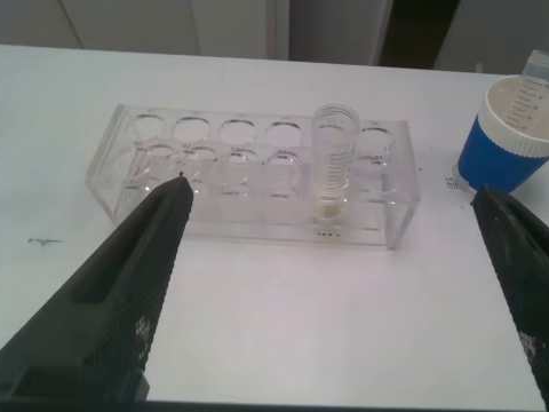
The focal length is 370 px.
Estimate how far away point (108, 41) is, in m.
1.22
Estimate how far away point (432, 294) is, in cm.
29.5
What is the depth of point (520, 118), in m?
0.30
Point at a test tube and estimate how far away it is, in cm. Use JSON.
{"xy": [335, 121], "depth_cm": 23.8}
